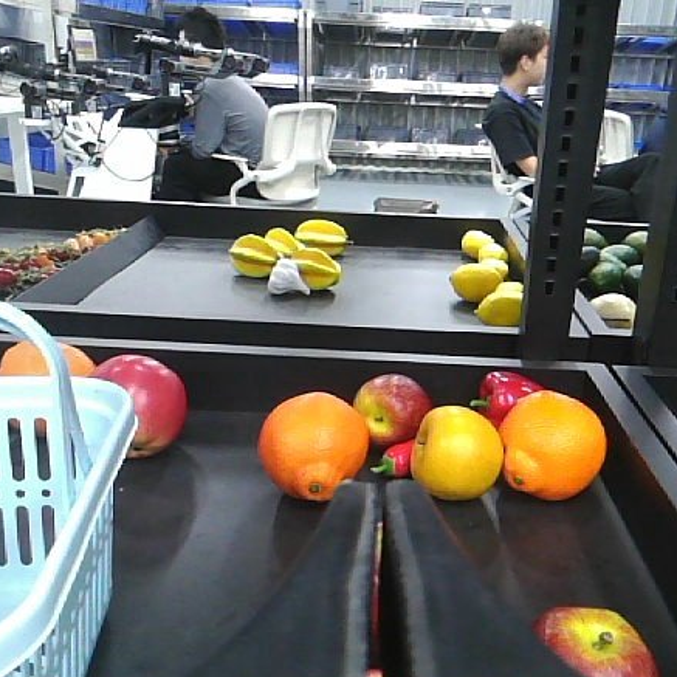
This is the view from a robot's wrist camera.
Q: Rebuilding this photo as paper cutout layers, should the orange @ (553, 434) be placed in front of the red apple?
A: No.
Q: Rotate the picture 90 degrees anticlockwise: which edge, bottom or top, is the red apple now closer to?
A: Top.
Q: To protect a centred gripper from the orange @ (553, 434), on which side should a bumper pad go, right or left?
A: Right.
